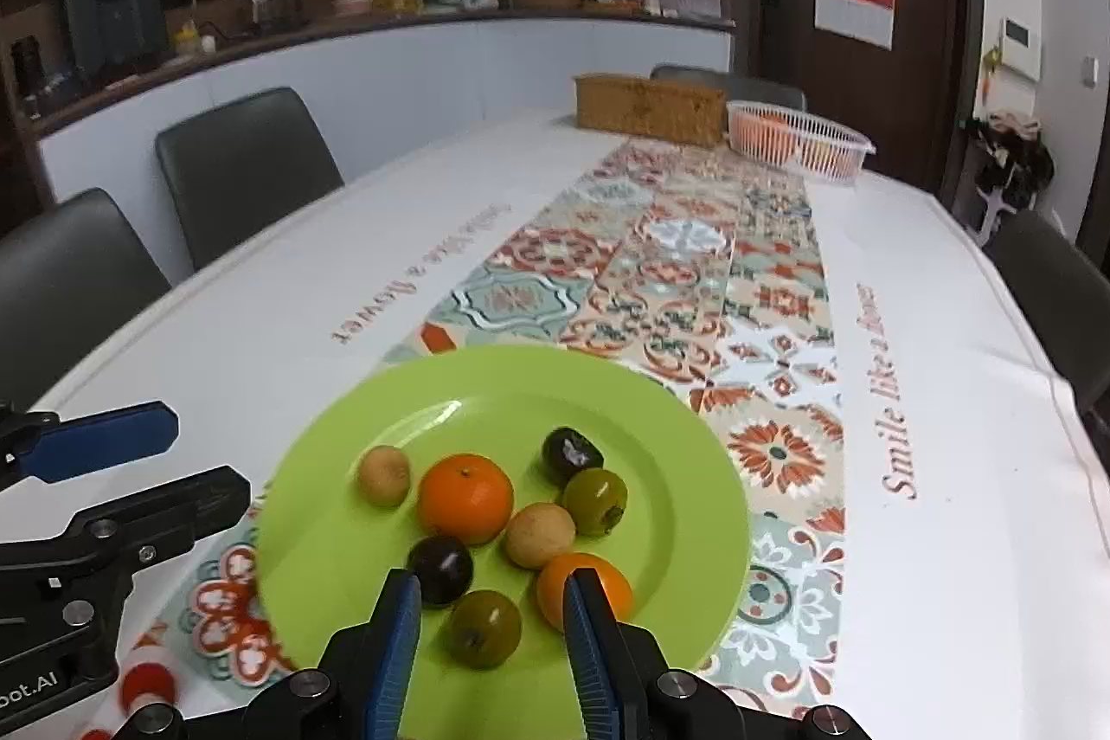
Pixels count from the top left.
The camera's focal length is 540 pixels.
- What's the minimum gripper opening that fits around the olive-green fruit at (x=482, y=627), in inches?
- It's about 1.1 inches across.
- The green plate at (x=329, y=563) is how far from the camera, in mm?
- Around 222 millimetres.
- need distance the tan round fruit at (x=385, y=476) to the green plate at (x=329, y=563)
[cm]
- About 4.7 centimetres.
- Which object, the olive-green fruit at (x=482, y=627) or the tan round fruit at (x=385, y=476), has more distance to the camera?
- The tan round fruit.
